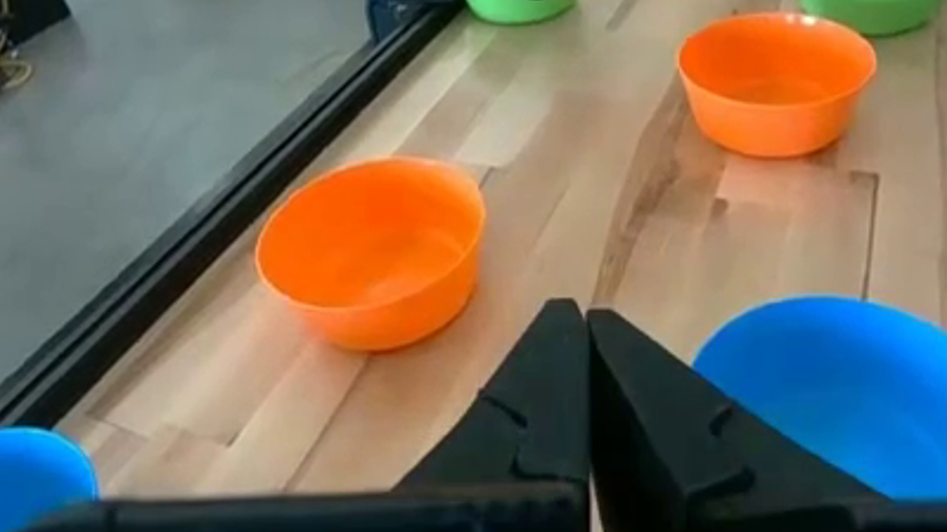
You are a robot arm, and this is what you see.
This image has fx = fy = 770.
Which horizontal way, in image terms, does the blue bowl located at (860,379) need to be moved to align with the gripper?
left
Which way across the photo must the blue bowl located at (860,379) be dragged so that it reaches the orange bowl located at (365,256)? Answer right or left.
left
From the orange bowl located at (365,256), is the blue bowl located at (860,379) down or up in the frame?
down
